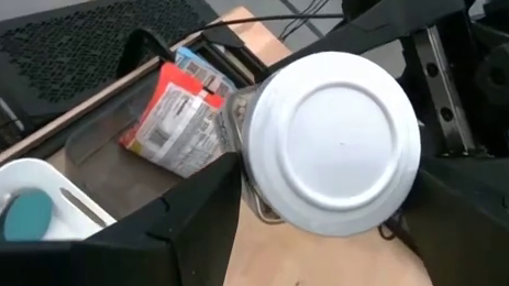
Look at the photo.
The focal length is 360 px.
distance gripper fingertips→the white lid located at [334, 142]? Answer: About 2.4 cm straight-line.
